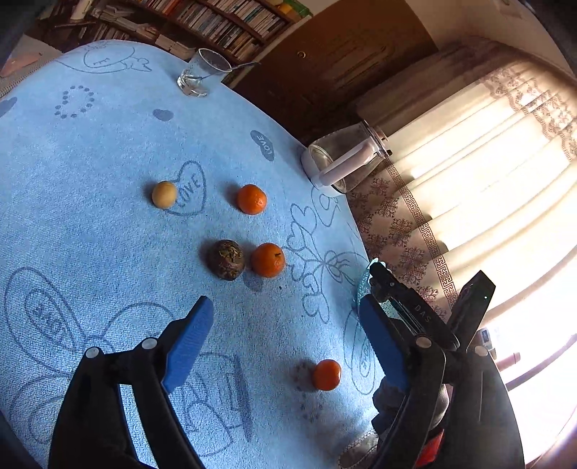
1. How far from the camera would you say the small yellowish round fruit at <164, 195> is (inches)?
about 7.1 inches
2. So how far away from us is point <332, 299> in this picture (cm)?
about 34.4 centimeters
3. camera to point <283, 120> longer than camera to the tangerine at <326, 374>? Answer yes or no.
yes
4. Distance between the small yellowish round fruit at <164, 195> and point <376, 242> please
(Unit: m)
about 1.093 meters
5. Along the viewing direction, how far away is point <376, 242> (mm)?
about 1101 millimeters
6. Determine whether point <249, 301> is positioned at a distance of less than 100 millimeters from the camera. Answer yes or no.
no
